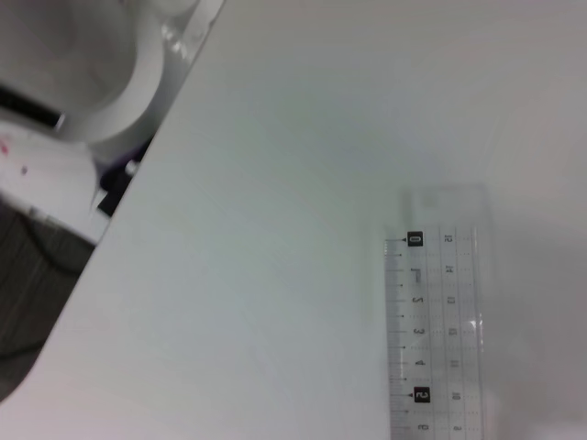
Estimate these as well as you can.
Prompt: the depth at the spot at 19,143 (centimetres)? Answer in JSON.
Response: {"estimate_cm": 76.4}

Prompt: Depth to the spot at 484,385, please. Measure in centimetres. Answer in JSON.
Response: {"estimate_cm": 20.5}

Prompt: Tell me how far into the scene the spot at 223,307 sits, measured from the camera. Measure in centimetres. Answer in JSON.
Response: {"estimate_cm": 21.6}

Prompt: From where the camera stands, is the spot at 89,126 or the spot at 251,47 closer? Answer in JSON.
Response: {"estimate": "spot at 251,47"}

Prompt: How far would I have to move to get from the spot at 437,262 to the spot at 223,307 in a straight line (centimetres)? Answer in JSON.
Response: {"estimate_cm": 8.4}

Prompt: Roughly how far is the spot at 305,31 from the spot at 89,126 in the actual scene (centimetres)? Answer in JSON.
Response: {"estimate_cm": 49.9}

